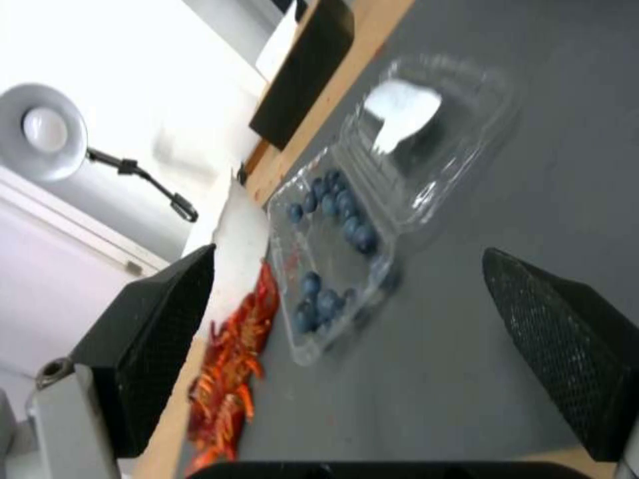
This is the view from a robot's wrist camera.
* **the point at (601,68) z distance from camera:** 0.17 m.
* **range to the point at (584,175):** 0.16 m.
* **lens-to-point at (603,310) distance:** 0.08 m.
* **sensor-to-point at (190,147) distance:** 0.89 m.
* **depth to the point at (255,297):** 0.45 m.
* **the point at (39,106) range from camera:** 0.54 m.
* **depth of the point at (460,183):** 0.23 m.
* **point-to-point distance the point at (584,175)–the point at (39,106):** 0.73 m.
